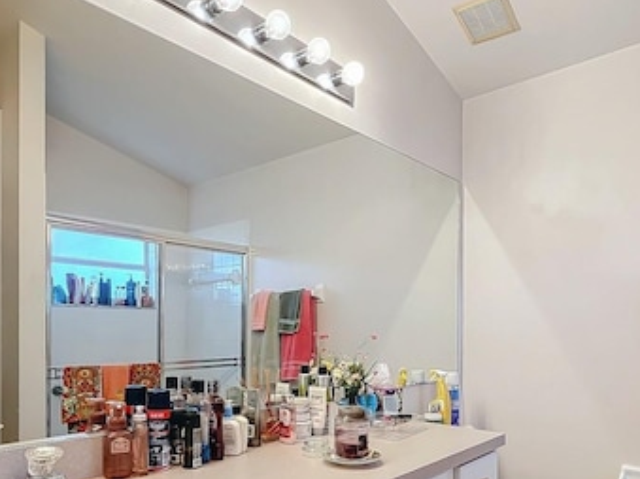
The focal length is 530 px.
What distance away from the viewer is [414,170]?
2.45m

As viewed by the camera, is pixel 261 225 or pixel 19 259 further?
pixel 261 225

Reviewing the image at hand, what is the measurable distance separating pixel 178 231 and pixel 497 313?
5.36 feet

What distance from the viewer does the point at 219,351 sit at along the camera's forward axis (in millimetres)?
1588

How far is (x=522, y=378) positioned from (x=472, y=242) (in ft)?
2.30

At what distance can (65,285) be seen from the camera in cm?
128

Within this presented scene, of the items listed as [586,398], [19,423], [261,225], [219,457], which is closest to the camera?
[19,423]

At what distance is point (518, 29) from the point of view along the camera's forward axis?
2.32 metres

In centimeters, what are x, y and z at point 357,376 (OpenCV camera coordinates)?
(14, 53, 194)

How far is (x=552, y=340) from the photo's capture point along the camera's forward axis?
2321 mm

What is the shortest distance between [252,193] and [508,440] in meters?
1.67

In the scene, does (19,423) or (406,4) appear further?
(406,4)

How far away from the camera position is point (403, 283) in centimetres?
232

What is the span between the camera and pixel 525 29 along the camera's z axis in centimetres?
232

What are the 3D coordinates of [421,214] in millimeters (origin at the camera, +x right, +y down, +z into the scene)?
(472, -97, 2494)

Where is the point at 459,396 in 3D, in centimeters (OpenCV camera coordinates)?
(67, 77, 245)

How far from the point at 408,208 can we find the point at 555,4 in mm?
935

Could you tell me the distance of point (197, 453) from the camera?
52.0 inches

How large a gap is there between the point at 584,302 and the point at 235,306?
5.04 feet

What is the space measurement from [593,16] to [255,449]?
2.06m

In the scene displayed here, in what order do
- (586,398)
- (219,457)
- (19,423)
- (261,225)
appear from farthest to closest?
(586,398) → (261,225) → (219,457) → (19,423)

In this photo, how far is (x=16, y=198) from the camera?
1231 mm

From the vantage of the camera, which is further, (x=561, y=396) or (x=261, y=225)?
(x=561, y=396)
